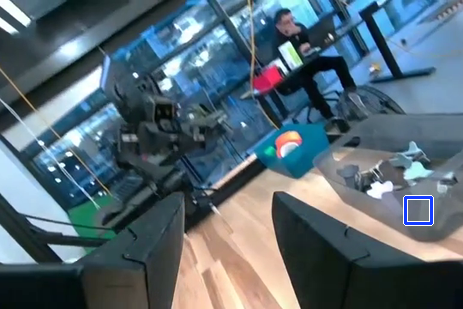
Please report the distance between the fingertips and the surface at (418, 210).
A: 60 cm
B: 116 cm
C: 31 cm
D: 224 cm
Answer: C
